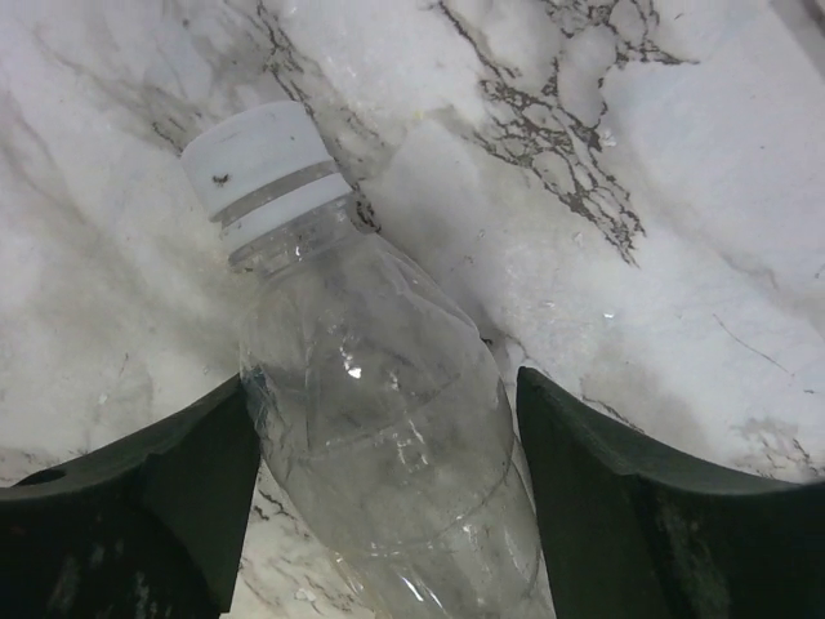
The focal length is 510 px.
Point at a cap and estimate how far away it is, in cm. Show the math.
Pixel: (262, 168)
Opposite edges: (235, 116), (288, 219)
Apparent size = √((288 − 235)² + (219 − 116)²) = 116 px
True size ≈ 2.9 cm
Distance = focal length × true size ÷ apparent size = 510 × 2.9 ÷ 116 = 12.8 cm
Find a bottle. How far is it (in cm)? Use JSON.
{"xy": [379, 409], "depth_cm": 12.4}
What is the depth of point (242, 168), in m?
0.12
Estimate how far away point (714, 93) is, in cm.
14.3
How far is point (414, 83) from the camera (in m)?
0.14
